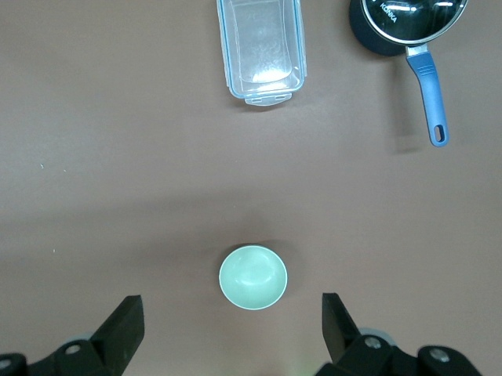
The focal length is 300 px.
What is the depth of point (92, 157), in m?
0.624
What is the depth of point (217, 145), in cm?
61.3
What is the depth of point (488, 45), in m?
0.569
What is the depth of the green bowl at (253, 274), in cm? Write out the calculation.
Real size: about 13.3 cm
Edge pixels: (229, 254), (276, 301)
Apparent size = sqrt((276 - 229)^2 + (301 - 254)^2) = 66 px
Distance from the camera = focal length * real size / apparent size = 300 * 13.3 / 66 = 60.5 cm
